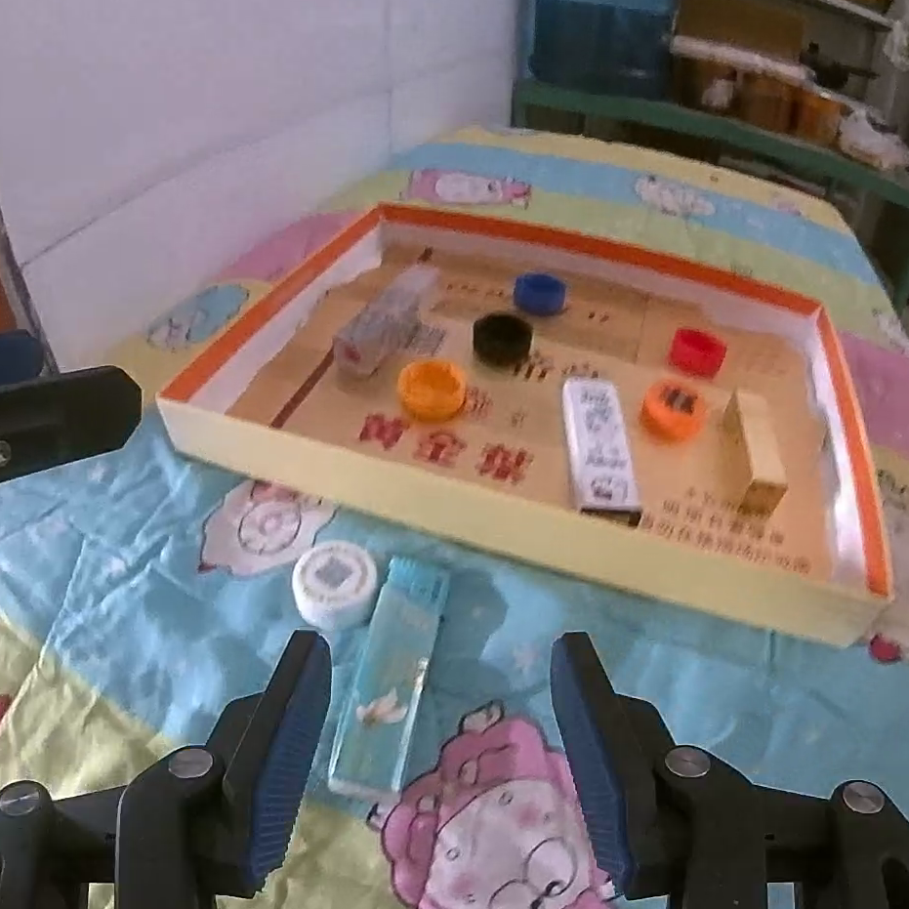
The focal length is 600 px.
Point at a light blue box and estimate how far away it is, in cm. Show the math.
Pixel: (393, 681)
Endpoints: (354, 671), (423, 688)
Size in the image = sqrt((423 - 354)**2 + (688 - 671)**2) = 71 px
Actual size ~ 2.2 cm
Depth = focal length * actual size / size in the image = 600 * 2.2 / 71 = 18.6 cm
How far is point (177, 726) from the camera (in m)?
0.17
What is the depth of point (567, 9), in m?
0.80
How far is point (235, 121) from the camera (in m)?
0.35
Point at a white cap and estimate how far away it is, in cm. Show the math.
Pixel: (337, 584)
Endpoints: (294, 599), (378, 572)
Size in the image = sqrt((378 - 294)**2 + (599 - 572)**2) = 88 px
Actual size ~ 3.0 cm
Depth = focal length * actual size / size in the image = 600 * 3.0 / 88 = 20.5 cm
